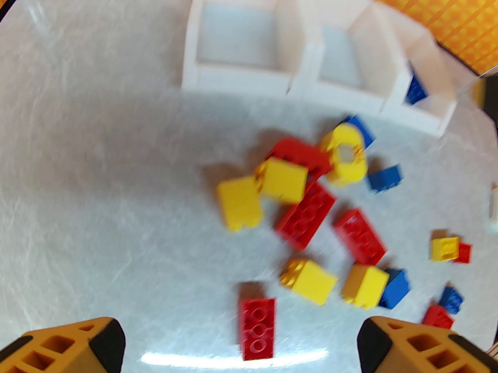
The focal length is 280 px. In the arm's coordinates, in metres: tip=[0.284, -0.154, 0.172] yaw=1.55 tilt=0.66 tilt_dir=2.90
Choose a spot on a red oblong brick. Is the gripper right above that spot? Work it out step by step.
Red oblong brick: at (255, 327)
Spot straight below the gripper: (190, 274)
Error right in the picture ≈ 0.057 m
Error up in the picture ≈ -0.050 m
Picture right, in the arm's axes = (cos(yaw), sin(yaw)) = (cos(1.55), sin(1.55)) = (0.021, 1.000)
Picture up, in the arm's axes = (-sin(yaw), cos(yaw)) = (-1.000, 0.021)
Move = error right × picture right + error up × picture up = 0.057 × (0.021, 1.000) + (-0.050) × (-1.000, 0.021) = (0.051, 0.056) m
New position = tip + move = (0.284, -0.154) + (0.051, 0.056) = (0.335, -0.098) m
Length of the move = √(0.051² + 0.056²) = 0.076 m
Lined up (within 0.02 m)? 0.076 ≥ 0.02, so no
